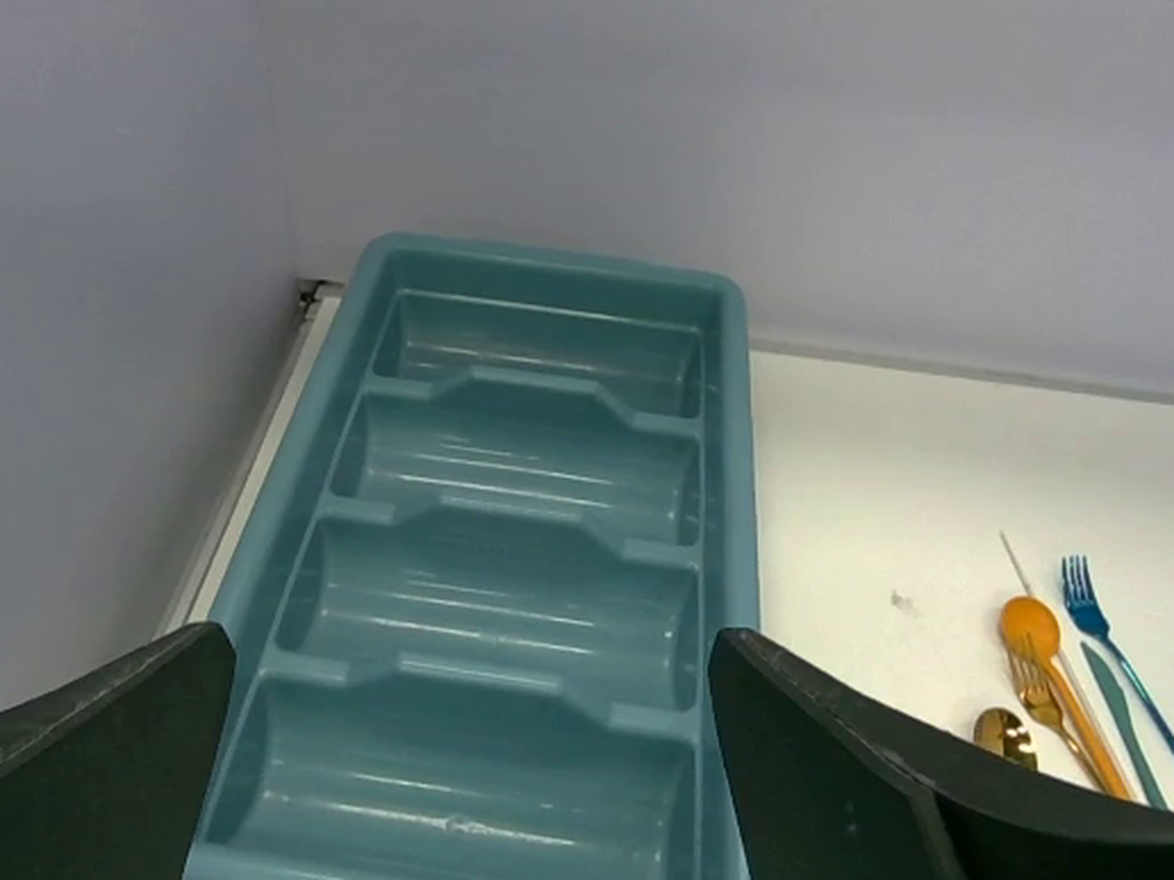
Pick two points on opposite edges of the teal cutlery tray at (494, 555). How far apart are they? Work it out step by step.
Actual size ≈ 29.3 cm
Opposite edges: (229, 574), (757, 621)
Apparent size = √((757 − 229)² + (621 − 574)²) = 530 px
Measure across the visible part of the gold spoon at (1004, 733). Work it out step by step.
Actual size ≈ 3.6 cm
Opposite edges: (976, 721), (1032, 746)
Apparent size = √((1032 − 976)² + (746 − 721)²) = 61 px
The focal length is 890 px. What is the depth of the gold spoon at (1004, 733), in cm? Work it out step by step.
Distance = focal length × actual size / apparent size = 890 × 3.6 / 61 = 52.5 cm
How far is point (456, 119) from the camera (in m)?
0.694
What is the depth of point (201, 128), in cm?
58.2
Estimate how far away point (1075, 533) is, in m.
0.661
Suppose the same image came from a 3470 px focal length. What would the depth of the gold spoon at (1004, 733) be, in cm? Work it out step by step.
Distance = focal length × actual size / apparent size = 3470 × 3.6 / 61 = 204.8 cm
